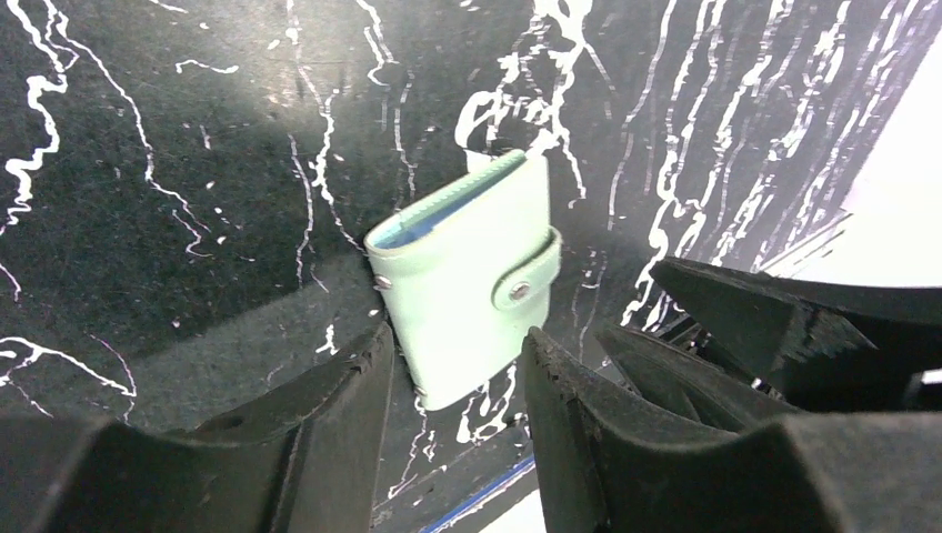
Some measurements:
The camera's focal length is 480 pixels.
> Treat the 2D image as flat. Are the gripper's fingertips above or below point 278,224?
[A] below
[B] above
A
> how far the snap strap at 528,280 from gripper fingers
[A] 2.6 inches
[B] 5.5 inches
A
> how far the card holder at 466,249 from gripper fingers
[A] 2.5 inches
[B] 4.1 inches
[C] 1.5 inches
C
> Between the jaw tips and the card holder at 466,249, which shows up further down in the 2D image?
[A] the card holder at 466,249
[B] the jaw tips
B
